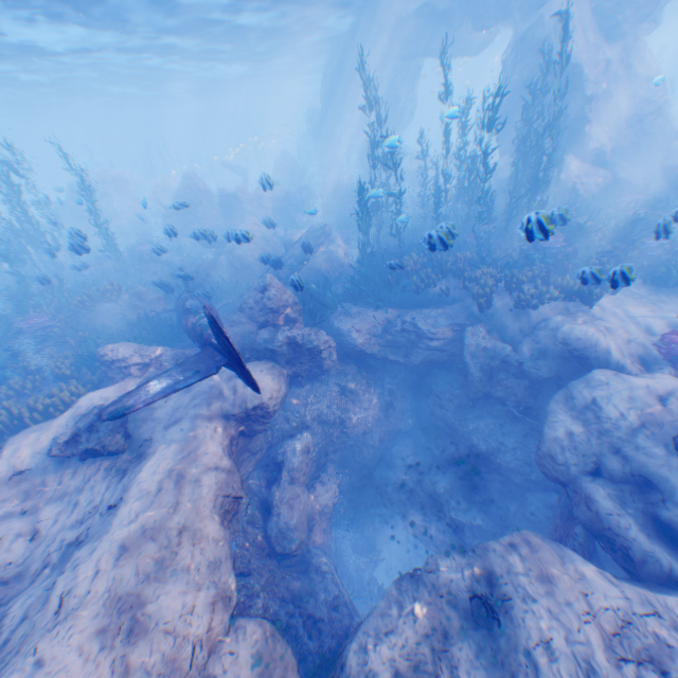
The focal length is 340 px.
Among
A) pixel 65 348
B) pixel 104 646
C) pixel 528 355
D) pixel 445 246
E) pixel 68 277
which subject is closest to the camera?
pixel 104 646

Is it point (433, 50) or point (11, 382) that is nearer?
point (11, 382)

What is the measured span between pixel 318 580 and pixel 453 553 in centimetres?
448

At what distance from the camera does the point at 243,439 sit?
8.77m

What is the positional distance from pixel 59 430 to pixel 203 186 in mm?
22269

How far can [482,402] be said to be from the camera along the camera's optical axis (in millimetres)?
11922

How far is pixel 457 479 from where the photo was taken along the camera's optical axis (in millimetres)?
12867

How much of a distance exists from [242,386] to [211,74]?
42670 millimetres

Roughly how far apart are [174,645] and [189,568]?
93 cm

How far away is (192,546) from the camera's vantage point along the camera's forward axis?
5.74 meters

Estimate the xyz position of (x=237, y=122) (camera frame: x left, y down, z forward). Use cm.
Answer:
(1809, -3874, 6062)

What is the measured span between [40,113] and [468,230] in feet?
199

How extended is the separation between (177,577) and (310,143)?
4630cm

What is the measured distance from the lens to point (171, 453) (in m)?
6.99

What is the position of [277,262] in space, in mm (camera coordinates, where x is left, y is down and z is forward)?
(2305, -2857, 12609)

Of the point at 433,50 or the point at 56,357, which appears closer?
the point at 56,357

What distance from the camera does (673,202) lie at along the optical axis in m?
16.2

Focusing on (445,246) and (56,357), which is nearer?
(445,246)

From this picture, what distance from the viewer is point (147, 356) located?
393 inches

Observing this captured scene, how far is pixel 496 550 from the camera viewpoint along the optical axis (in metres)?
5.94

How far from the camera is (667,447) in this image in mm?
6801

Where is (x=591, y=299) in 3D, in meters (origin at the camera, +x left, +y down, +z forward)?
(-7.80, -1.23, 10.47)

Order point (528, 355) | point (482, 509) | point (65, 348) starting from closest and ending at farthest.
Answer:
point (528, 355), point (482, 509), point (65, 348)
